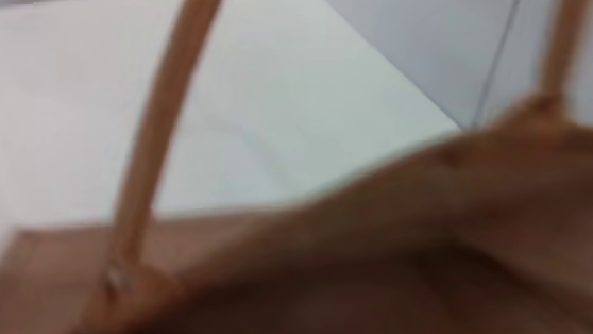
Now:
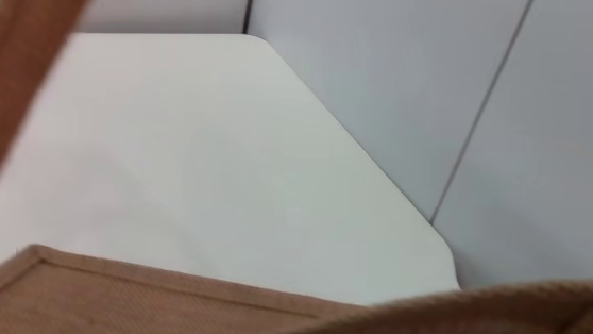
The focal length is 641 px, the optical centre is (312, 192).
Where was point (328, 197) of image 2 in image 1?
[378, 121]
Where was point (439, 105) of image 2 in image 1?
[470, 29]
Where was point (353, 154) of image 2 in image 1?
[394, 80]
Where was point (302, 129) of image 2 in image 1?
[346, 62]
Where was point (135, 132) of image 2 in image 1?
[204, 81]
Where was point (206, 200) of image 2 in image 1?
[275, 135]
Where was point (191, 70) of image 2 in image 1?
[240, 18]
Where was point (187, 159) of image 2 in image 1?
[252, 100]
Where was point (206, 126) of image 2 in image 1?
[263, 68]
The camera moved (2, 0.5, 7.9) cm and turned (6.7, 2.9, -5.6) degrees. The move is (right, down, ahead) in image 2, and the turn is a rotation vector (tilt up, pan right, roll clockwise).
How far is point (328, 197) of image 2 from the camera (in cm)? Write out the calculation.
In image 1: (378, 121)
Lens distortion: small
With the camera's turn undone = (378, 121) rotated by (-6.7, -2.9, 5.6) degrees = (348, 201)
Shift in x = 348 − 328 = 20 px
Pixels from centre = 348 − 312 = 36 px
Depth = (focal length × move right − pixels from centre × move ahead) / shift = (641 × 2 − 36 × 7.9) / 20 = (1282 − 284.4) / 20 = 997.6 / 20 = 49.9 cm
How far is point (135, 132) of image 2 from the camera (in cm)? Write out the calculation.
In image 1: (204, 81)
Lens distortion: small
With the camera's turn undone = (204, 81) rotated by (-6.7, -2.9, 5.6) degrees = (180, 145)
Shift in x = 180 − 135 = 45 px
Pixels from centre = 180 − 312 = -132 px
Depth = (focal length × move right − pixels from centre × move ahead) / shift = (641 × 2 − (-132) × 7.9) / 45 = (1282 − (-1042.8)) / 45 = 2324.8 / 45 = 51.7 cm
